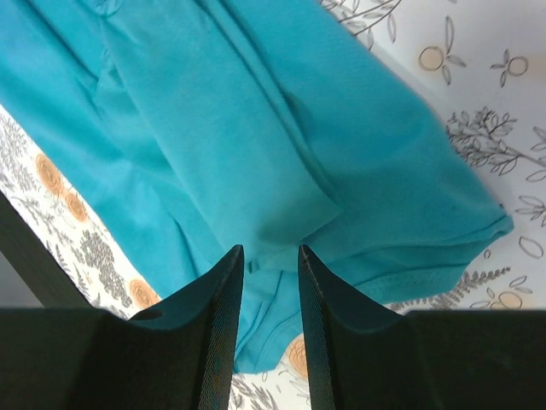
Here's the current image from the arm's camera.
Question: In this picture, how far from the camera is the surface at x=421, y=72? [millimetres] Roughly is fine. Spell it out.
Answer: one hundred twenty-seven millimetres

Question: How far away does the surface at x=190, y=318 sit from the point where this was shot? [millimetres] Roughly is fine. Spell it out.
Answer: sixty-nine millimetres

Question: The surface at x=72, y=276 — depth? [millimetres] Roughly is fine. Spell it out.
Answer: three hundred seventy-five millimetres

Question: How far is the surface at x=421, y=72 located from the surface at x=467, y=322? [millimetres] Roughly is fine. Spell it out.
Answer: one hundred twenty millimetres

